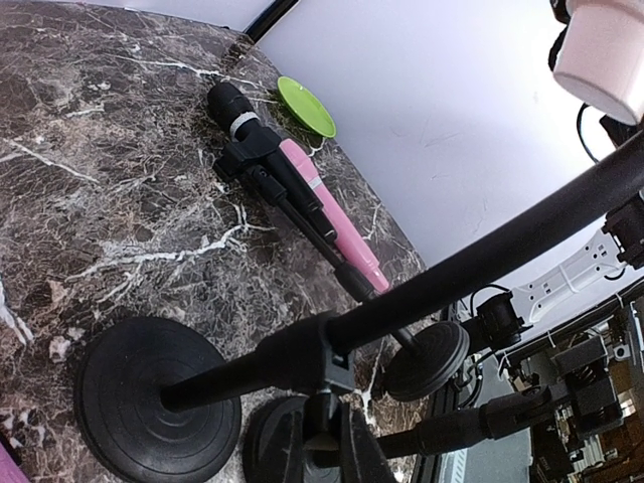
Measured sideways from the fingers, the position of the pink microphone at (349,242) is 4.1 centimetres right.
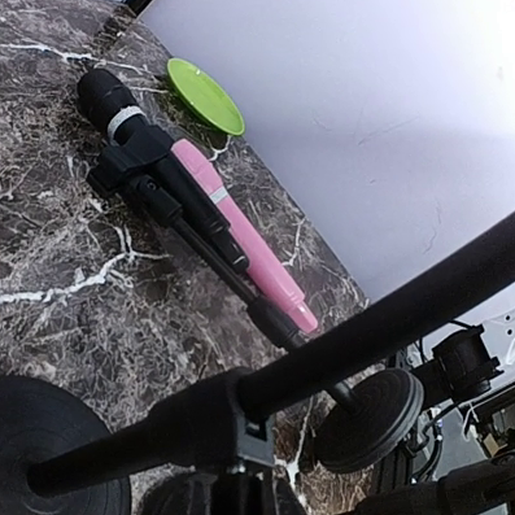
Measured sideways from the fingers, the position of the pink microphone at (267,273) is 4.1 centimetres right.
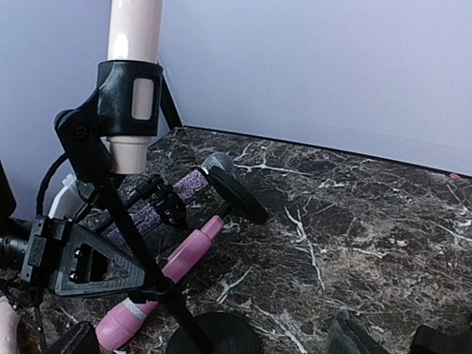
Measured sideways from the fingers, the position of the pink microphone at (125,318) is 11.0 centimetres left.
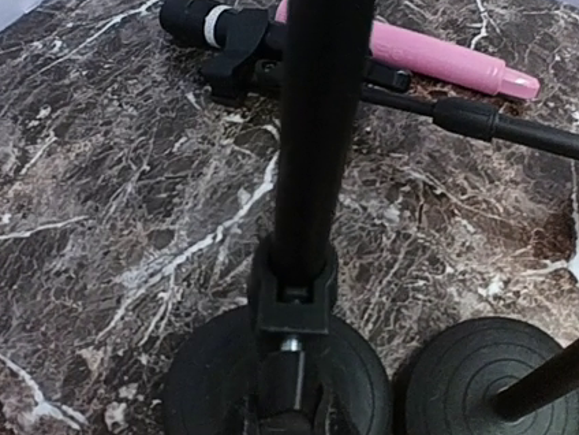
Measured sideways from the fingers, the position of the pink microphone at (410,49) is 10.7 centimetres right.
